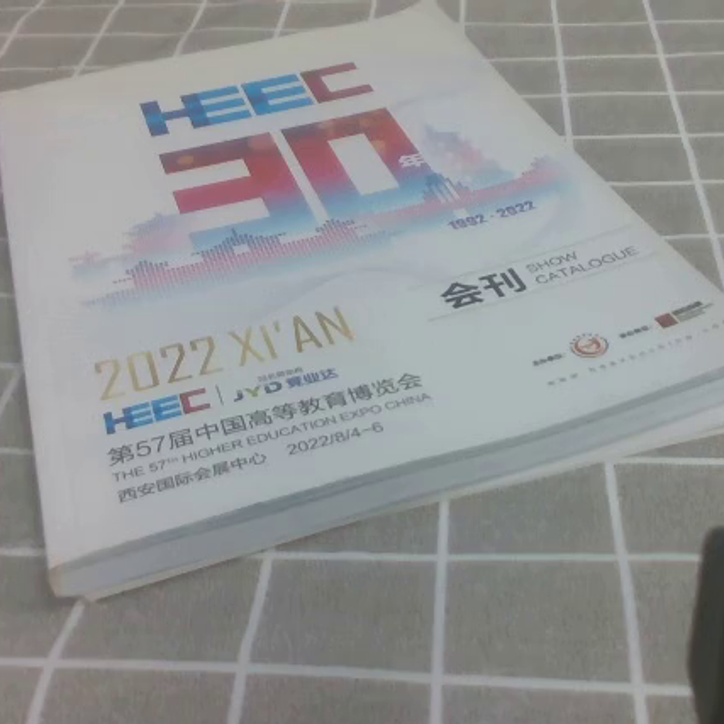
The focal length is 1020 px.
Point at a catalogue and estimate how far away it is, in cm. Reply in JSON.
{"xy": [363, 289], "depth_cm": 33.9}
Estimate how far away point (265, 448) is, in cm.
28.7
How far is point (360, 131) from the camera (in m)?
0.41
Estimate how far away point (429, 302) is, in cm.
33.2
